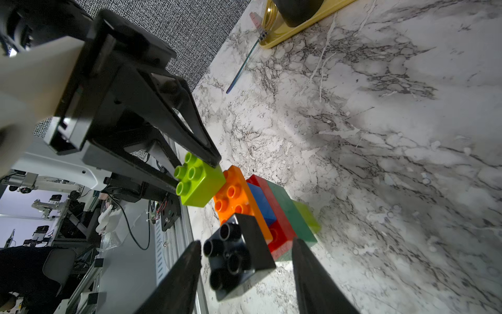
- How far is the lime brick at (200, 184) in front of your fingers, counting only the gripper's forward direction, in cm?
- approx. 4.0 centimetres
- For the next grasp on the lime brick at (200, 184), shift left or shift right?
- left
- For the tool to point directly at the lime brick at (200, 184), does it move up or down in the camera picture?
- up
